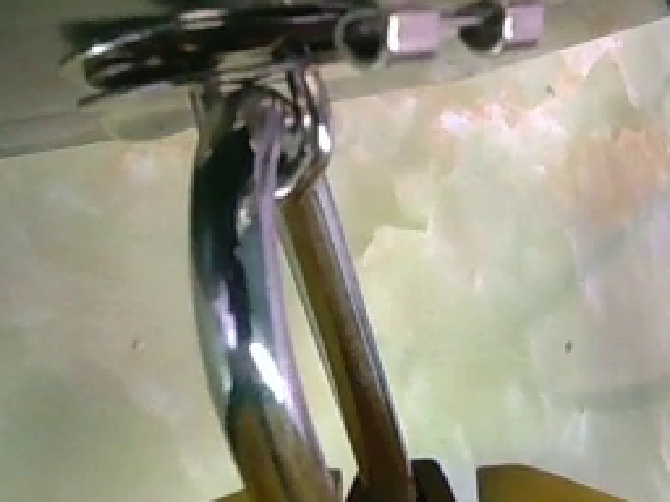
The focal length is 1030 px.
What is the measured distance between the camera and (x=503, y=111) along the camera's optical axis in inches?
10.06

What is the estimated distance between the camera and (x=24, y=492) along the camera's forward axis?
0.129 m

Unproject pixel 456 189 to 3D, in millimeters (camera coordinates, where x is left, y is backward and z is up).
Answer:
(-27, -228, 14)

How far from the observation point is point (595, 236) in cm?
29.0

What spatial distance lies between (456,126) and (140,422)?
0.116 metres

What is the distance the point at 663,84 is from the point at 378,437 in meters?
0.324

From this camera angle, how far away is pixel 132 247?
0.148 m

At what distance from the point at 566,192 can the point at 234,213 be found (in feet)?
0.756

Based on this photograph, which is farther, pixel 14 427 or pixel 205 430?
pixel 205 430

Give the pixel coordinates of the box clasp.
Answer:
[357,32]

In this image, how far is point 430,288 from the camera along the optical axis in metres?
0.212

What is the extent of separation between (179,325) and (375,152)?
0.217ft

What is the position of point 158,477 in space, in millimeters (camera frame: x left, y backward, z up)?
(24, -145, -30)

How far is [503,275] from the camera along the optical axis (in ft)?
0.786

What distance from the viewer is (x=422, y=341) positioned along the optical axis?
0.675ft

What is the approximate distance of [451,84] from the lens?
0.772 feet
